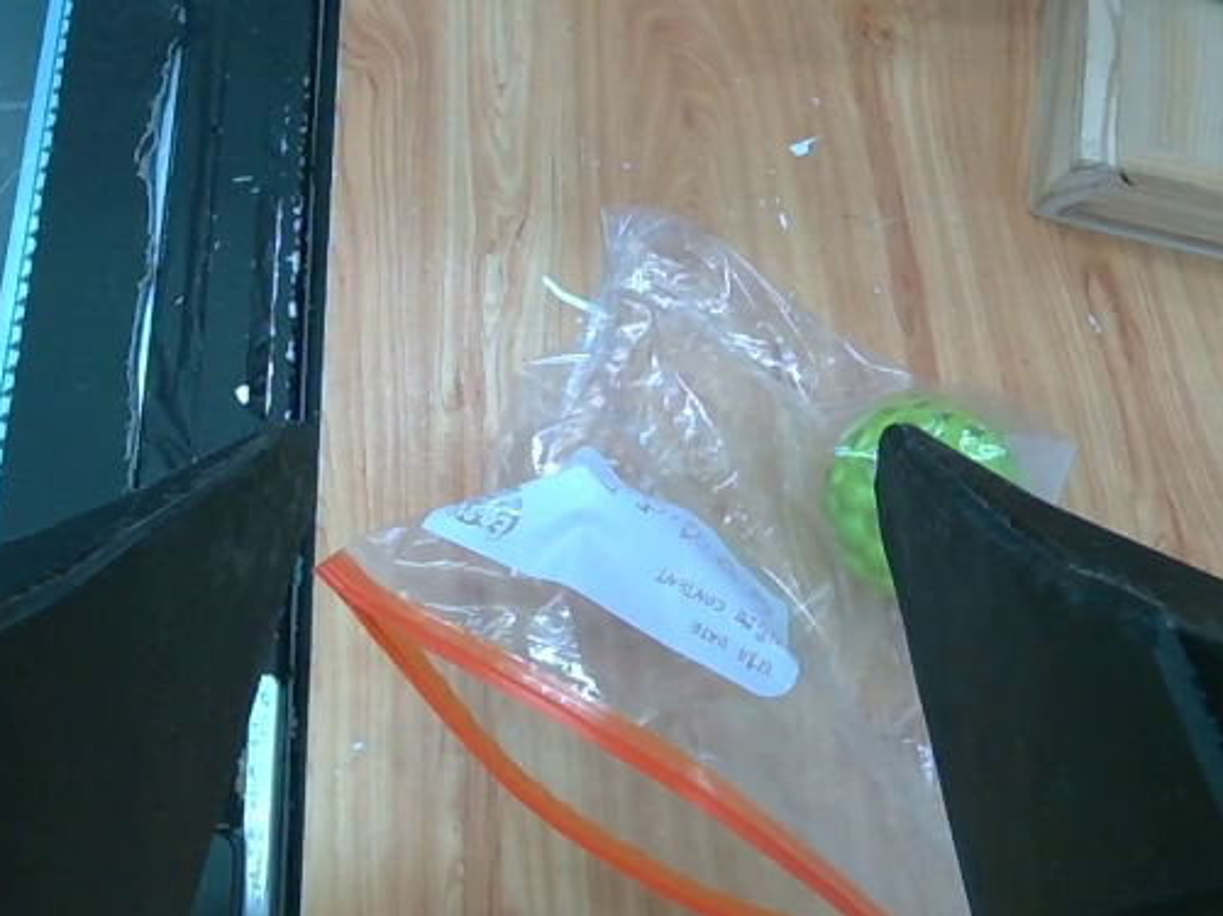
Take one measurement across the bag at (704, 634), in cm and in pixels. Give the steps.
Actual size: about 22.7 cm
Endpoints: (583, 845), (864, 358)
Size in the image = sqrt((864 - 583)^2 + (845 - 358)^2) = 562 px
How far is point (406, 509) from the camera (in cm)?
39.4
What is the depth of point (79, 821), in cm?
8.8
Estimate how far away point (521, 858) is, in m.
0.351
